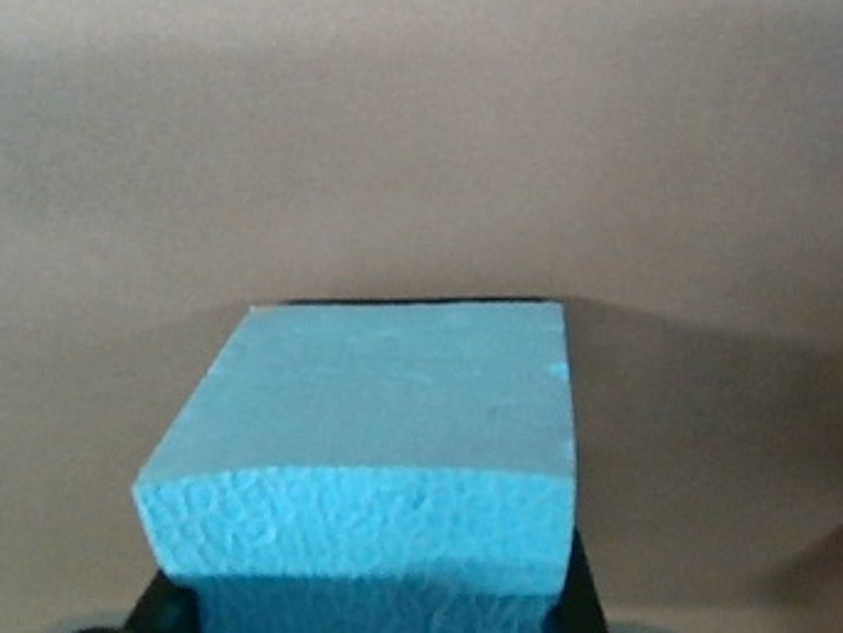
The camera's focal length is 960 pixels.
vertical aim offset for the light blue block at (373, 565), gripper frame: 2.3 centimetres up
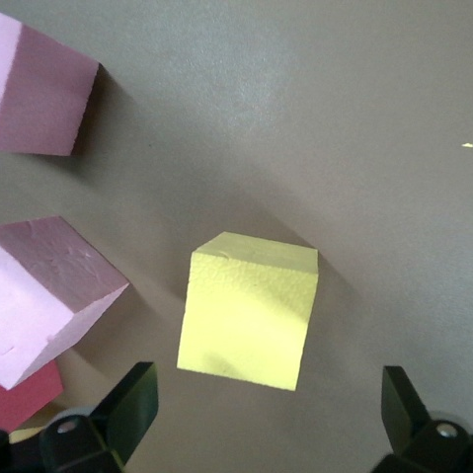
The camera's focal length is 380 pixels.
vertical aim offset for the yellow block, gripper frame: 2.8 centimetres up
